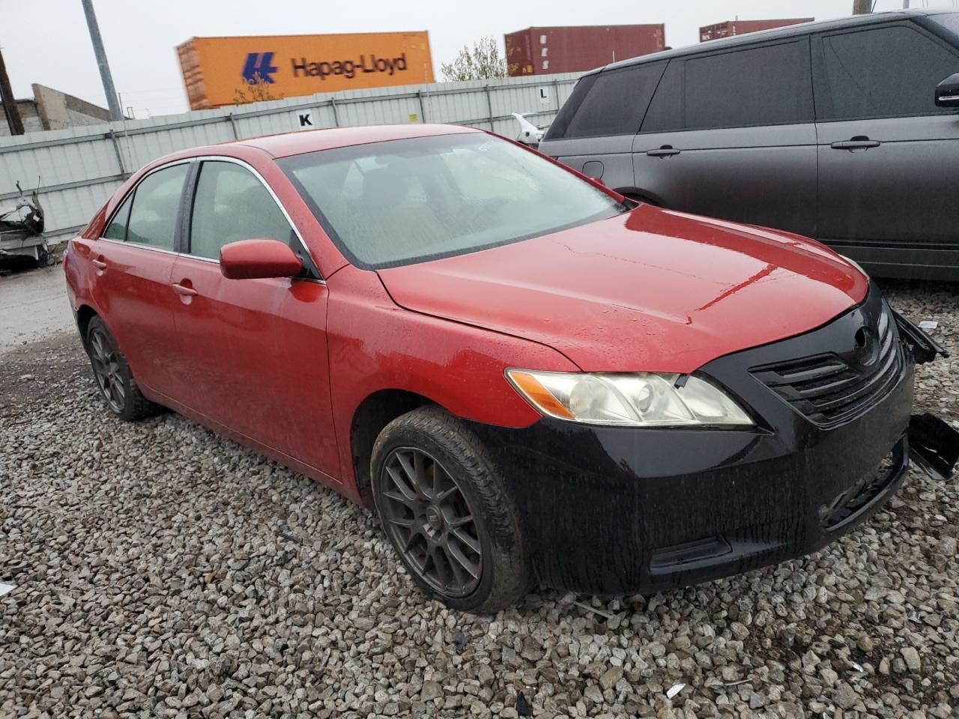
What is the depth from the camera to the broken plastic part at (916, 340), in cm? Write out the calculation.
Edge pixels: (891, 309), (945, 358)
True size across the line of sight ≈ 25.9 cm
Size in the image = sqrt((945 - 891)^2 + (358 - 309)^2) = 73 px
Focal length ≈ 790 px
Distance from the camera = focal length * true size / size in the image = 790 * 25.9 / 73 = 280.3 cm
